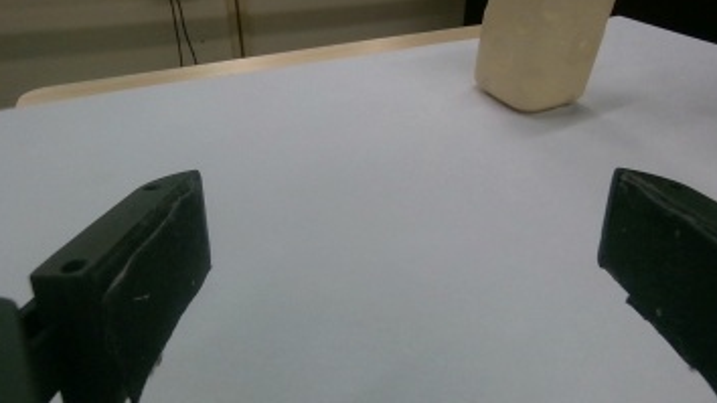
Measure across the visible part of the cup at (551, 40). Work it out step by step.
True size ≈ 10.0 cm
Endpoints: (482, 21), (597, 53)
Size in the image = √((597 - 482)² + (53 - 21)²) = 119 px
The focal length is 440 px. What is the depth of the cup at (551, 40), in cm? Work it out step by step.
Distance = focal length × true size / size in the image = 440 × 10.0 / 119 = 37.0 cm
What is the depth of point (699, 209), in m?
0.076
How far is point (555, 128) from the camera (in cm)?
36.8
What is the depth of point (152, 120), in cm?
36.1
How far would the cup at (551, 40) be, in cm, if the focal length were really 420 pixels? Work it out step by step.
Distance = focal length × true size / size in the image = 420 × 10.0 / 119 = 35.3 cm
